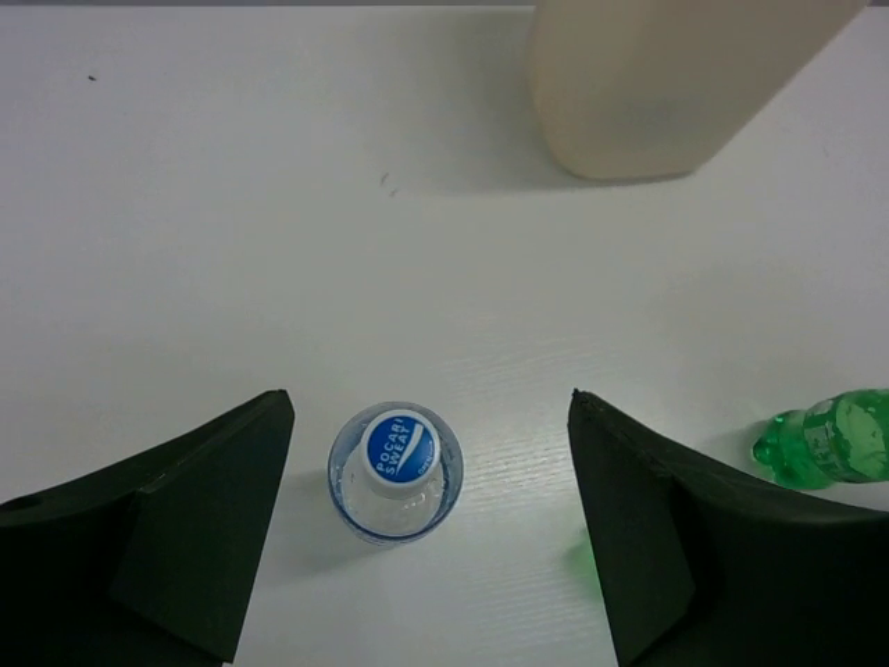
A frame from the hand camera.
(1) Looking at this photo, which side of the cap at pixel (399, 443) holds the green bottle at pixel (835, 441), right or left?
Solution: right
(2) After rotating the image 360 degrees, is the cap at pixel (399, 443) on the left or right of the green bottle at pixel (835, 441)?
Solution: left
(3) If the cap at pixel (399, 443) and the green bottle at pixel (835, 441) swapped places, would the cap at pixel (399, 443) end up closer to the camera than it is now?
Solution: no
